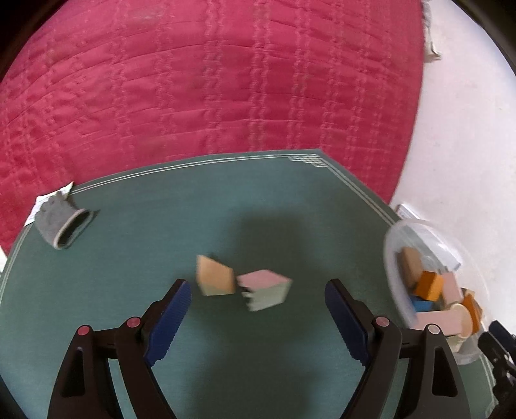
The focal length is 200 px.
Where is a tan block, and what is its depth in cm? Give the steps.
Pixel: (215, 279)
Edge pixels: (216, 260), (216, 295)
Span in the image = 295 - 260 = 35 px
Physical span: about 3.2 cm
Distance = focal length * physical span / span in the image = 200 * 3.2 / 35 = 18.3 cm
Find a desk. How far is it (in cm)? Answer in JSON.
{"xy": [128, 290], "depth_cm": 16.5}
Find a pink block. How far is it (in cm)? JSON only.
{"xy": [264, 289], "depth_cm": 14.3}
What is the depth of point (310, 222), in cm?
26.1
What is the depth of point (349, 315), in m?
0.077
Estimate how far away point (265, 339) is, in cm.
14.6
